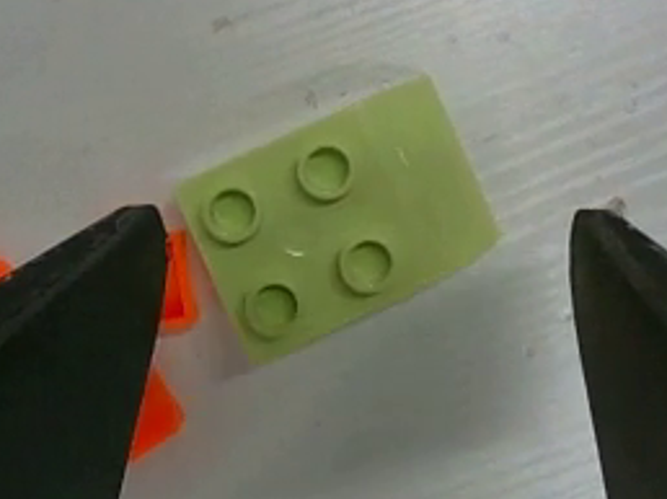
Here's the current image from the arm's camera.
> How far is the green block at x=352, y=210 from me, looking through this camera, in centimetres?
About 16.1 centimetres from the camera.
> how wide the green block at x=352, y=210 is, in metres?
Approximately 0.031 metres.
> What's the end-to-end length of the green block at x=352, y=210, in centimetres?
4.5 centimetres end to end.
